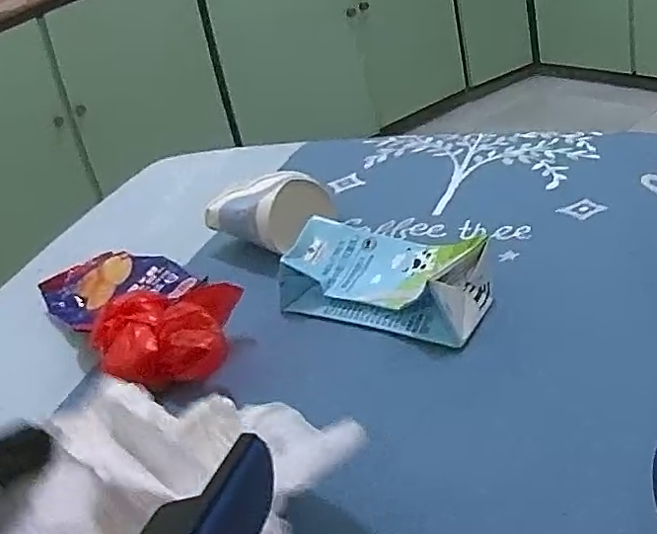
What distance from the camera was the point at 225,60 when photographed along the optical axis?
1609 mm

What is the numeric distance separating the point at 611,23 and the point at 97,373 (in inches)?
86.95

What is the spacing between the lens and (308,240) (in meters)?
0.347

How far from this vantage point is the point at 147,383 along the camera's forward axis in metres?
0.296

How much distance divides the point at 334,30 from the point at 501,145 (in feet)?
4.751

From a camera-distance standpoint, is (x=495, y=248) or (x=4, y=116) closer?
(x=495, y=248)

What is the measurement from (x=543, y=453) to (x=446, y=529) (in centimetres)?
4.9

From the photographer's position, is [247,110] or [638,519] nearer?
[638,519]

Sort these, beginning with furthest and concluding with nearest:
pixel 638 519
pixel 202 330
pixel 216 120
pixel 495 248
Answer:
pixel 216 120, pixel 495 248, pixel 202 330, pixel 638 519

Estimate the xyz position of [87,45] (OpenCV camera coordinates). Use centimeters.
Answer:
(-63.5, -54.6, 138.5)

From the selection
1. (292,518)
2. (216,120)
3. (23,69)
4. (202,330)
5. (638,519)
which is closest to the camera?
(638,519)

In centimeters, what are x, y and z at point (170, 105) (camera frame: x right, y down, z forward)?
(-44.1, -42.9, 156.7)

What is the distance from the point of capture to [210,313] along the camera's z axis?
1.001 ft

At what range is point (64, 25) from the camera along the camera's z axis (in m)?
1.333

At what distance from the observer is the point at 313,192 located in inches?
14.86

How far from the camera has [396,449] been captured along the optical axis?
0.237 m

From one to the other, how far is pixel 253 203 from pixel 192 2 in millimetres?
1348

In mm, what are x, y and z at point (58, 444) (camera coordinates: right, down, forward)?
(-103, 63, 203)

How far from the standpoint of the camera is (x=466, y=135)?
0.493 m

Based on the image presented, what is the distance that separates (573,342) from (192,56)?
1.512m

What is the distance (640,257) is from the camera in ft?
0.982

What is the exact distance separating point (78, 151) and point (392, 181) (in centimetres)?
125.2
